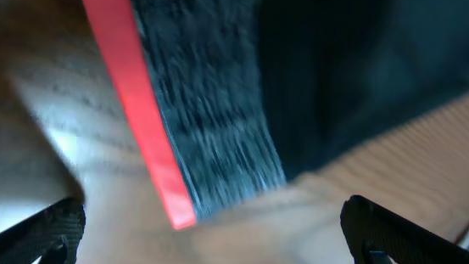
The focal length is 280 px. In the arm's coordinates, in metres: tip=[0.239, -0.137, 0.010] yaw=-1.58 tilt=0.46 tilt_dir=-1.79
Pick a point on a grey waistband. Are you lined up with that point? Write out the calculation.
Grey waistband: at (212, 113)
Where the gripper would land: (189, 172)
Offset right in the image ≈ 0.010 m
Offset up in the image ≈ 0.025 m
Image right, in the arm's axes = (cos(yaw), sin(yaw)) = (cos(-1.58), sin(-1.58)) = (-0.009, -1.000)
Image up, in the arm's axes = (-sin(yaw), cos(yaw)) = (1.000, -0.009)
Move = offset right · image right + offset up · image up = 0.010 · (-0.009, -1.000) + 0.025 · (1.000, -0.009) = (0.025, -0.010) m
Target = tip + move = (0.239, -0.137) + (0.025, -0.010) = (0.264, -0.147) m
Distance to move = √(0.025² + (-0.010)²) = 0.027 m
Lined up (within 0.02 m)? 0.027 ≥ 0.02, so no
